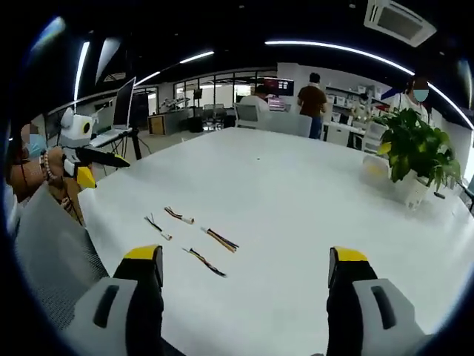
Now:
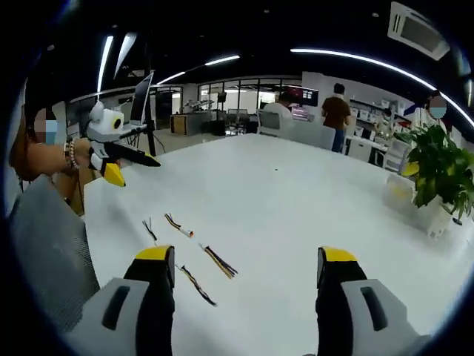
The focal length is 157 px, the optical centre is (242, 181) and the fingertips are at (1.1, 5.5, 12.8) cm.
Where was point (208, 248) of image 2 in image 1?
[210, 230]
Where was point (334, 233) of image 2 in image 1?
[319, 213]
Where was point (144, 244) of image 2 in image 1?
[148, 237]
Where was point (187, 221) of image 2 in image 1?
[187, 210]
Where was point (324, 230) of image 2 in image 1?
[309, 209]
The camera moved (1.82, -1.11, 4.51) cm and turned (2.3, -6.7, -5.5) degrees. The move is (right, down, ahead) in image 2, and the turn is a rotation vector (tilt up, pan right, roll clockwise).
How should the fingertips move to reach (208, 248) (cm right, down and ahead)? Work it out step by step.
Same point in image 1: (210, 230)
Lens distortion: small
Corrected for the turn = (210, 230) rotated by (-2.3, 6.7, 5.5) degrees = (224, 234)
Parallax in x = 224 - 208 = 16 px
Pixels from centre = 224 - 242 = -18 px
Depth = (focal length * move right - pixels from centre * move ahead) / parallax = (157 * 1.82 - (-18) * 4.51) / 16 = (285.74 - (-81.18)) / 16 = 366.92 / 16 = 22.9 cm
Right of the camera ~ -5.3 cm
Down from the camera ~ 10.6 cm
From the fingertips = (right, down, depth) - fingertips = (-5.3, 10.6, 22.9) - (1.1, 5.5, 12.8) = (-6.4, 5.1, 10.1) cm
Is that point where the fingertips would close? no
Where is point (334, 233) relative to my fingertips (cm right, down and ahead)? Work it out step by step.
Same point in image 1: (319, 213)
Lens distortion: too large to triangulate
Depth by eye ~ 27.1 cm
Right of the camera ~ 19.0 cm
Down from the camera ~ 10.9 cm
From the fingertips = (right, down, depth) - fingertips = (19.0, 10.9, 27.1) - (1.1, 5.5, 12.8) = (17.9, 5.4, 14.3) cm
Is that point where the fingertips would close? no
